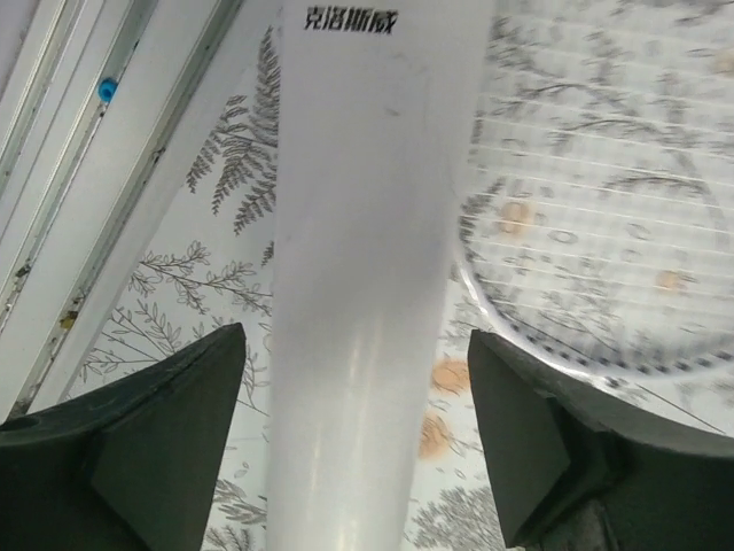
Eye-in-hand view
### Give me the range from the camera to the surface at 485,417.
A. 5.2 in
B. 2.6 in
A

### Depth comparison between the surface at 193,387 and the surface at 228,169: which is farther?
A. the surface at 193,387
B. the surface at 228,169
B

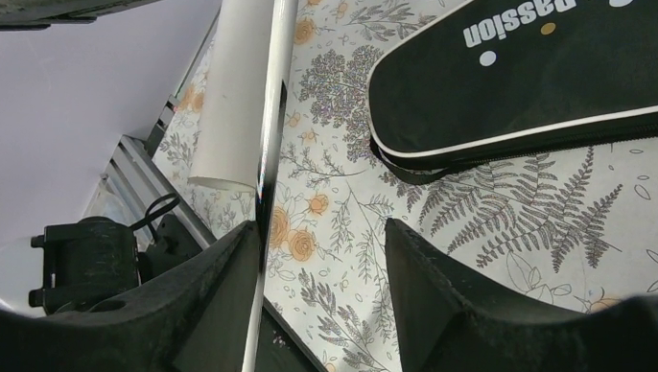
### Give me the range from the camera to the surface at 381,333.
A. 11.9 in
B. 7.4 in
A

### Depth comparison between the surface at 337,368 and the surface at 573,298: which is farther?
A. the surface at 337,368
B. the surface at 573,298
A

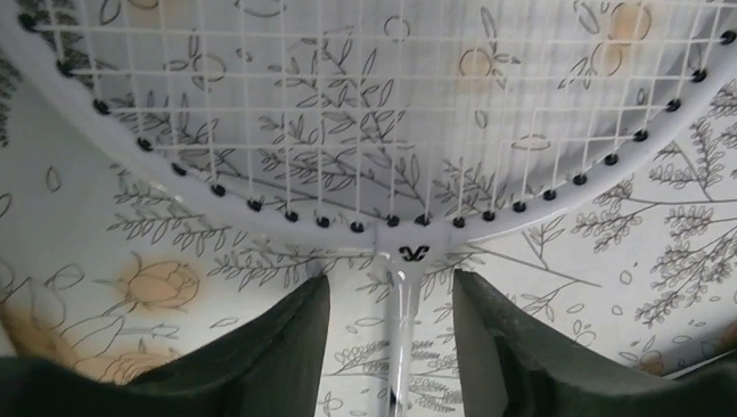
### Give me the range from the camera to the surface at 336,286.
A. 6.0 in
B. 2.8 in
A

### Depth comparison between the surface at 696,299 and the surface at 539,377: which is farther?
A. the surface at 696,299
B. the surface at 539,377
A

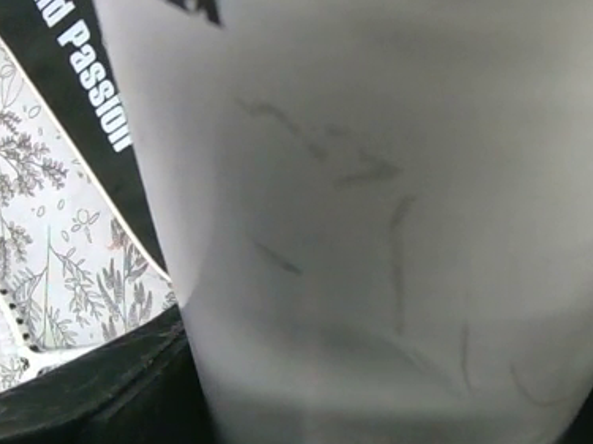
### Give me the range from the camera to the surface at 541,270.
A. 1.5 in
B. 3.6 in
C. 2.3 in
D. 0.9 in
C

### Depth comparison between the surface at 220,275 and the surface at 0,108: which is farther?
A. the surface at 0,108
B. the surface at 220,275
A

